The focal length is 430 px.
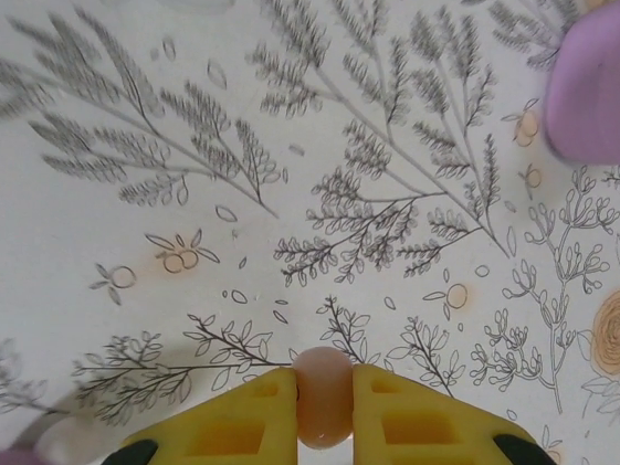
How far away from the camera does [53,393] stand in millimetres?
107

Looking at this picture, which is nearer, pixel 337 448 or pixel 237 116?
pixel 237 116

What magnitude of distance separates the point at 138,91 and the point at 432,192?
9.4 cm

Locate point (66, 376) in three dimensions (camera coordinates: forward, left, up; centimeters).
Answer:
(10.8, 6.0, -3.6)

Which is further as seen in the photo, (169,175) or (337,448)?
(337,448)

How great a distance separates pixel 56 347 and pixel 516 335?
154 millimetres

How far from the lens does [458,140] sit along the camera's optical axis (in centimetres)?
14.6

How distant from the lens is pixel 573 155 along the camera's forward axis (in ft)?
0.514

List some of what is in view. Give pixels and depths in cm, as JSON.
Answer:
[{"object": "pink earbud", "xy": [324, 388], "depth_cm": 8.6}, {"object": "flowered tablecloth", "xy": [126, 247], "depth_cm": 11.0}]

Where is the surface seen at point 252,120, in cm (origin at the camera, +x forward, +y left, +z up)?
(11.9, 1.6, 3.1)

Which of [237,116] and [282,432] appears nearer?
[282,432]

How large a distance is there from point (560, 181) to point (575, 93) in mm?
37

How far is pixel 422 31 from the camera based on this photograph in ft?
0.447

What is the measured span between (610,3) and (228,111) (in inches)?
5.34

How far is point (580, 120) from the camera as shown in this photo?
0.144 m

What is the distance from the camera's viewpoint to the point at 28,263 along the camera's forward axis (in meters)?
0.102

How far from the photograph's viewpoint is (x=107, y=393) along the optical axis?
112 millimetres

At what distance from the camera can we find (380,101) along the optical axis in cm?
13.3
